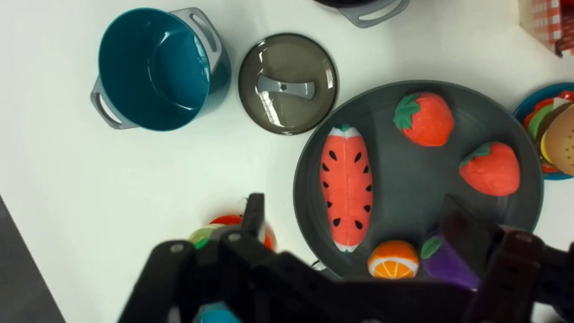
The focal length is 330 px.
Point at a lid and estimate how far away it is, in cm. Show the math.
Location: (288, 73)
Edges: (252, 119), (322, 49)
Apparent span = sqrt((322 - 252)**2 + (119 - 49)**2) = 99 px
Actual span ~ 11.0 cm
Depth = focal length * actual span / apparent span = 330 * 11.0 / 99 = 36.7 cm
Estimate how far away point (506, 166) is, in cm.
30.1
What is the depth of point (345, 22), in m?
0.340
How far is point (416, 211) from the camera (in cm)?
37.4
